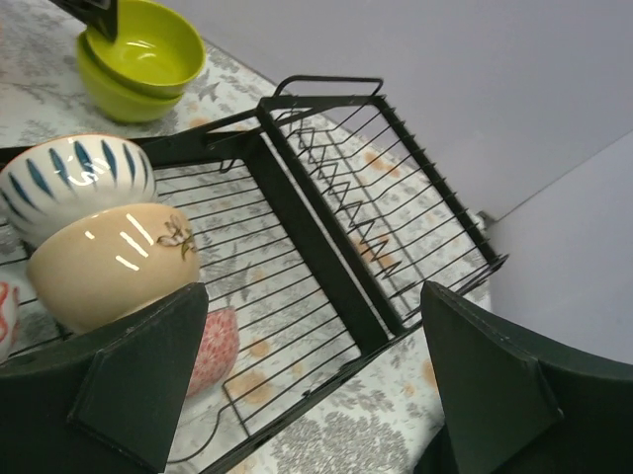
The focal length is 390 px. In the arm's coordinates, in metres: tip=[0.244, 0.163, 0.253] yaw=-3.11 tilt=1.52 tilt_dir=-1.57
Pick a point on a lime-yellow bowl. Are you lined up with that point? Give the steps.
Lime-yellow bowl: pixel (120, 103)
Going straight down, the gripper lands at: (211, 388)
Gap right in the image ≈ -0.132 m
Gap up in the image ≈ 0.278 m
Image right, in the arm's axes = (cos(yaw), sin(yaw)) = (cos(-3.11), sin(-3.11)) = (-1.000, -0.032)
Image up, in the arm's axes = (-sin(yaw), cos(yaw)) = (0.032, -1.000)
Move = gap right * image right + gap up * image up = -0.132 * (-1.000, -0.032) + 0.278 * (0.032, -1.000) = (0.141, -0.274) m
Goal = tip + move = (0.244, 0.163) + (0.141, -0.274) = (0.385, -0.111) m
Distance to move = sqrt(0.141^2 + (-0.274)^2) = 0.308 m
Lined up (within 0.02 m)? 0.308 >= 0.02, so no
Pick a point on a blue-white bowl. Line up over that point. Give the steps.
Blue-white bowl: pixel (69, 178)
Going straight down, the gripper lands at: (211, 388)
Gap right in the image ≈ -0.123 m
Gap up in the image ≈ 0.115 m
Image right, in the arm's axes = (cos(yaw), sin(yaw)) = (cos(-3.11), sin(-3.11)) = (-1.000, -0.032)
Image up, in the arm's axes = (-sin(yaw), cos(yaw)) = (0.032, -1.000)
Move = gap right * image right + gap up * image up = -0.123 * (-1.000, -0.032) + 0.115 * (0.032, -1.000) = (0.127, -0.111) m
Goal = tip + move = (0.244, 0.163) + (0.127, -0.111) = (0.371, 0.052) m
Distance to move = sqrt(0.127^2 + (-0.111)^2) = 0.169 m
Lined up before the move (within 0.02 m)? 0.169 >= 0.02, so no
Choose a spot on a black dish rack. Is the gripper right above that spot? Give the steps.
Black dish rack: pixel (302, 187)
Going straight down, the gripper lands at: (211, 388)
Gap right in the image ≈ 0.048 m
Gap up in the image ≈ 0.184 m
Image right, in the arm's axes = (cos(yaw), sin(yaw)) = (cos(-3.11), sin(-3.11)) = (-1.000, -0.032)
Image up, in the arm's axes = (-sin(yaw), cos(yaw)) = (0.032, -1.000)
Move = gap right * image right + gap up * image up = 0.048 * (-1.000, -0.032) + 0.184 * (0.032, -1.000) = (-0.042, -0.186) m
Goal = tip + move = (0.244, 0.163) + (-0.042, -0.186) = (0.202, -0.023) m
Distance to move = sqrt((-0.042)^2 + (-0.186)^2) = 0.191 m
Lined up (within 0.02 m)? 0.191 >= 0.02, so no
